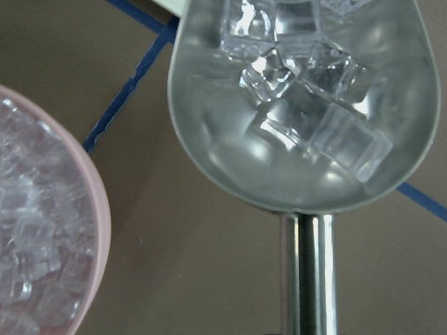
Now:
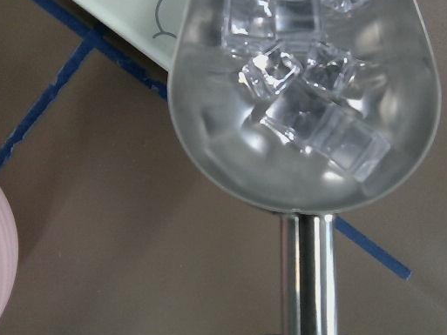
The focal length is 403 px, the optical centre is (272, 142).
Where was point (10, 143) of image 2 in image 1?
[94, 134]
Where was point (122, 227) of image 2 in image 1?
[199, 207]
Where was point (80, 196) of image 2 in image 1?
[158, 179]
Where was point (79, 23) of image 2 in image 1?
[153, 22]
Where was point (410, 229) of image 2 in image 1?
out of view
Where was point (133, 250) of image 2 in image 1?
[210, 229]
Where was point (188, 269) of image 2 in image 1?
[264, 245]
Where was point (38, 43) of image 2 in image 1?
[118, 41]
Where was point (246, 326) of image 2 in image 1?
hidden
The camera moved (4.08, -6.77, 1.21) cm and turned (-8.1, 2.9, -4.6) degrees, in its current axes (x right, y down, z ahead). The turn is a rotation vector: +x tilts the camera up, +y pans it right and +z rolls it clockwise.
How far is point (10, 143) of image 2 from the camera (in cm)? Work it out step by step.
In image 1: (94, 134)
Lens distortion: small
With the camera's turn undone = (94, 134) rotated by (8.1, -2.9, 4.6) degrees = (70, 60)
Disparity in y = 60 − 143 = -83 px
Pixels from centre = 60 − 142 = -82 px
Depth = (focal length × move down − pixels from centre × move ahead) / disparity = (403 × (-6.77) − (-82) × 1.21) / (-83) = (-2728.31 − (-99.22)) / (-83) = -2629.09 / (-83) = 31.7 cm
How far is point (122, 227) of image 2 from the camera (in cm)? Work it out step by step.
In image 1: (199, 207)
Lens distortion: small
With the camera's turn undone = (199, 207) rotated by (8.1, -2.9, 4.6) degrees = (176, 143)
Disparity in y = 143 − 227 = -84 px
Pixels from centre = 143 − 142 = 1 px
Depth = (focal length × move down − pixels from centre × move ahead) / disparity = (403 × (-6.77) − 1 × 1.21) / (-84) = (-2728.31 − 1.21) / (-84) = -2729.52 / (-84) = 32.5 cm
